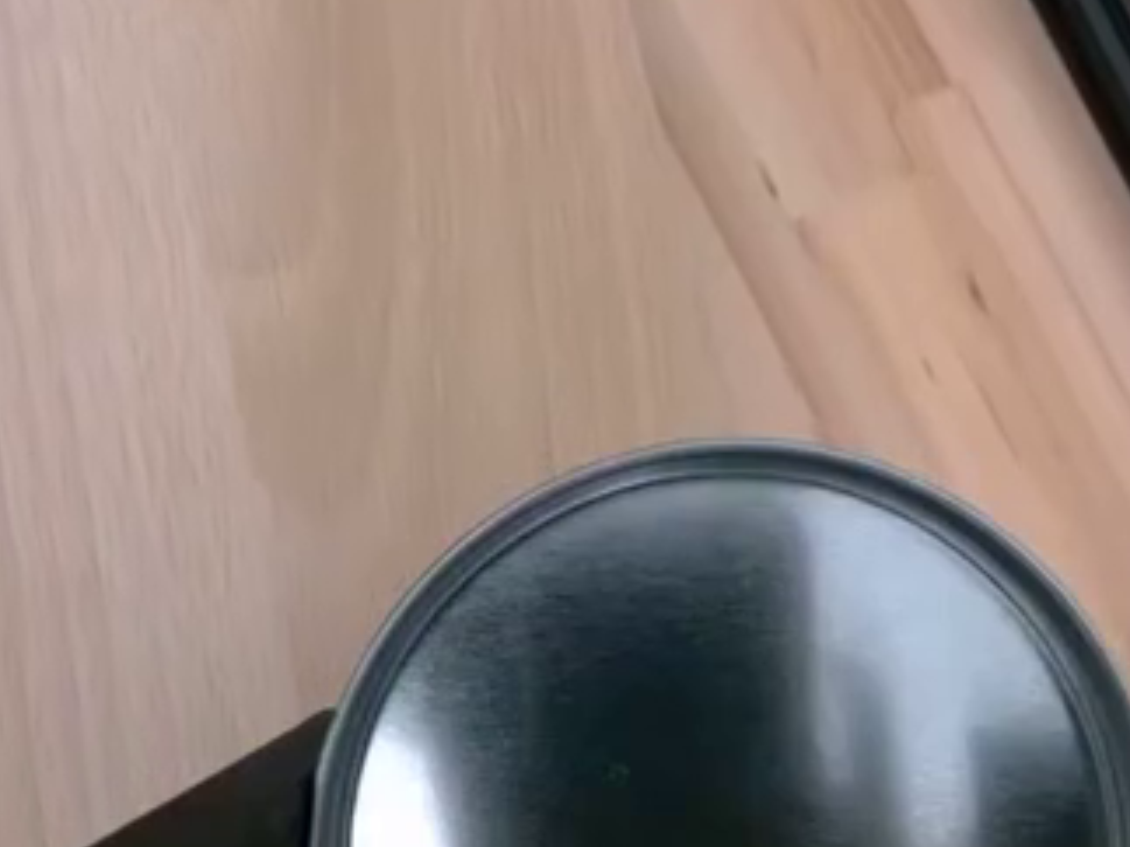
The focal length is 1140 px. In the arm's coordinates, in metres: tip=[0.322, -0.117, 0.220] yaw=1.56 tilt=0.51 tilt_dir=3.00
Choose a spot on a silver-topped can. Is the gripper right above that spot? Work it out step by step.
Silver-topped can: pixel (736, 813)
Going straight down, the gripper lands at: (730, 748)
Offset right in the picture ≈ -0.002 m
Offset up in the picture ≈ -0.004 m
Picture right, in the arm's axes = (cos(yaw), sin(yaw)) = (cos(1.56), sin(1.56)) = (0.011, 1.000)
Picture up, in the arm's axes = (-sin(yaw), cos(yaw)) = (-1.000, 0.011)
Move = offset right × picture right + offset up × picture up = -0.002 × (0.011, 1.000) + (-0.004) × (-1.000, 0.011) = (0.004, -0.002) m
New position = tip + move = (0.322, -0.117) + (0.004, -0.002) = (0.326, -0.119) m
Distance to move = √(0.004² + (-0.002)²) = 0.004 m
Lined up (within 0.02 m)? 0.004 < 0.02, so yes
